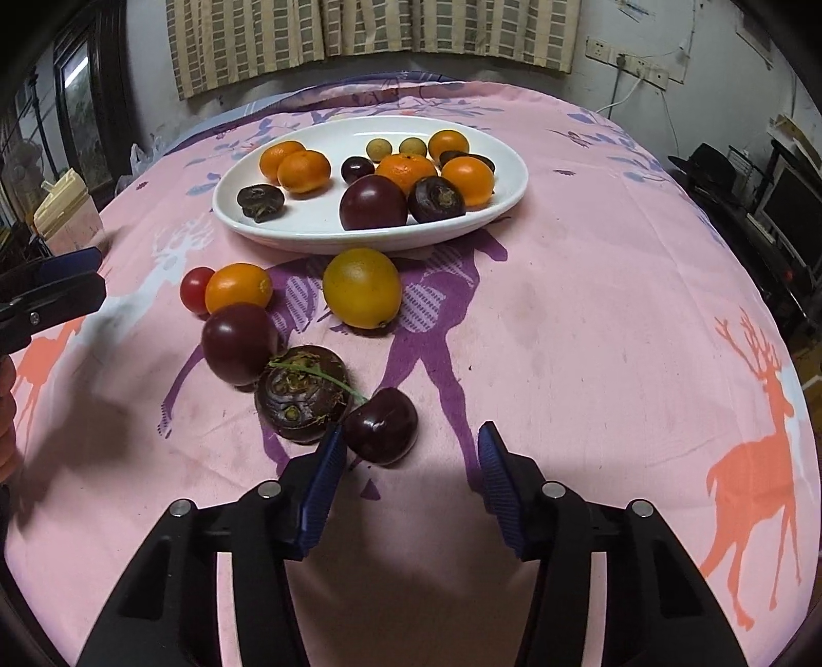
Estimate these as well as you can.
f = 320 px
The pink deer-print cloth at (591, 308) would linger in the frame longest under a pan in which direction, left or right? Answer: right
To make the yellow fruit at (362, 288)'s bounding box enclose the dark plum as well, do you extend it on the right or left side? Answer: left
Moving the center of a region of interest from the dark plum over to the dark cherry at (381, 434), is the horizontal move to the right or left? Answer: right
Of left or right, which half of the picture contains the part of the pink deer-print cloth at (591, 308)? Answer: right
